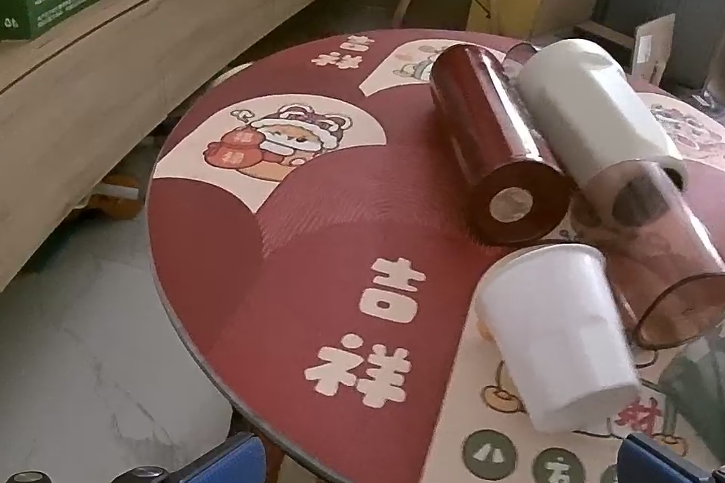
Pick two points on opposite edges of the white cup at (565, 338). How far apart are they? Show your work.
Actual size ~ 5.4 cm
Edge pixels: (502, 358), (621, 321)
Size in pixels = sqrt((621 - 502)**2 + (358 - 321)**2) = 125 px
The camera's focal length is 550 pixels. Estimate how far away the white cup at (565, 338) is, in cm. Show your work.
Distance = focal length * actual size / size in pixels = 550 * 5.4 / 125 = 23.8 cm
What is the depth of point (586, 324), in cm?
21.8
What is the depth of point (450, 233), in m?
0.328
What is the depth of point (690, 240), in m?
0.261
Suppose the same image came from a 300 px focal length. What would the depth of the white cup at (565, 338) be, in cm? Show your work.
Distance = focal length * actual size / size in pixels = 300 * 5.4 / 125 = 13.0 cm
